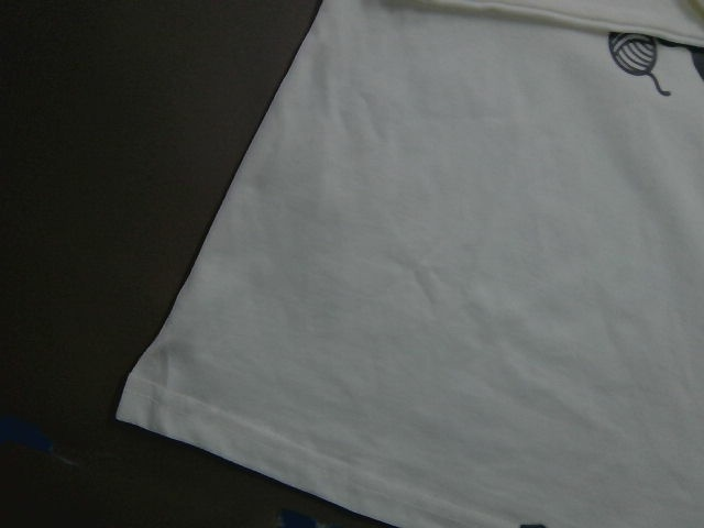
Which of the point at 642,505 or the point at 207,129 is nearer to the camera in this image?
the point at 207,129

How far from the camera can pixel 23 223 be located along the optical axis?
209mm

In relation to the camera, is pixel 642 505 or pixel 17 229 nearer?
pixel 17 229

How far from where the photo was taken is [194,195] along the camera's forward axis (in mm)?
219

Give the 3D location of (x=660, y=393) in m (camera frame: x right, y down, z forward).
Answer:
(0.152, 0.062, 0.251)

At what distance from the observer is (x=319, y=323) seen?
0.226m

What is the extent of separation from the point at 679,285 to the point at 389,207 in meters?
0.153

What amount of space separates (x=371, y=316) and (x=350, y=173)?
6.4 cm

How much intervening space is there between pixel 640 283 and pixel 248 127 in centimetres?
20.1

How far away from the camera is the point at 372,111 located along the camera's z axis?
0.230 meters

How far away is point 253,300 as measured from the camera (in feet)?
0.732

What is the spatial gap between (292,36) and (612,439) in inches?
9.43

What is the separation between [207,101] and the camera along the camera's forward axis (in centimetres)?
21.9

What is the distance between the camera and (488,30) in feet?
0.790

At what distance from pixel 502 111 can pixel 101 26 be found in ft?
0.588

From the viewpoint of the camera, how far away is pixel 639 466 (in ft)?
0.811

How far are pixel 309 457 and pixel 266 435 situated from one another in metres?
0.021

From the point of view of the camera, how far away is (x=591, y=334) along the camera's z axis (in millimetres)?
245

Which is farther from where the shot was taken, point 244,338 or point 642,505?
point 642,505

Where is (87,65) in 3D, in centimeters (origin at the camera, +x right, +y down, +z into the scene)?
(-11.0, -8.4, 21.2)

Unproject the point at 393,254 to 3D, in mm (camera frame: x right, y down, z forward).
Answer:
(18, -6, 230)
